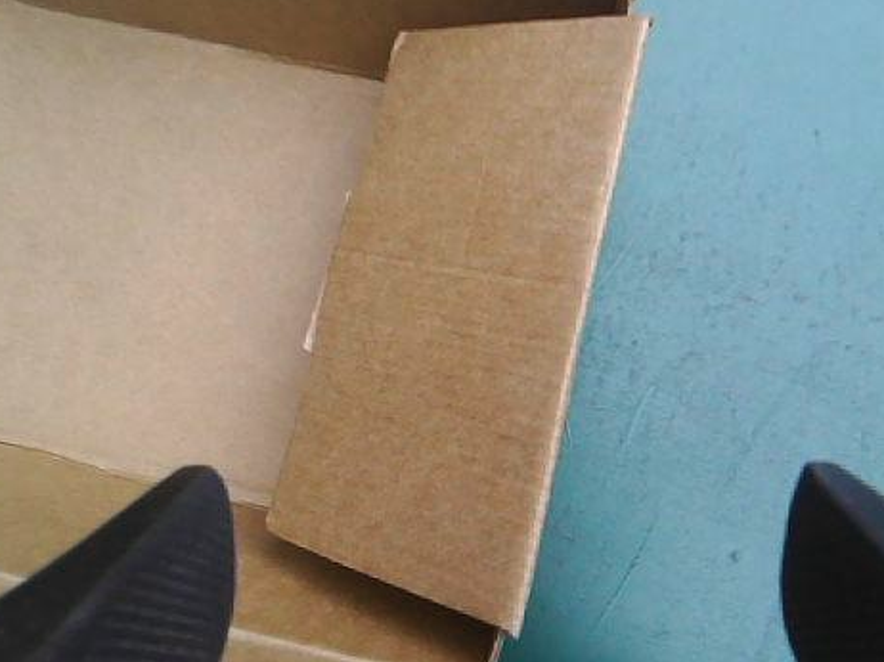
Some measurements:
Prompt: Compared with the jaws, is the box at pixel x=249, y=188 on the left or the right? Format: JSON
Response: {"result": "left"}

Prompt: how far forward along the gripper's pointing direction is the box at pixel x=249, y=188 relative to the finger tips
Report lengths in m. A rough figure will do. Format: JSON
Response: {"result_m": 0.27}

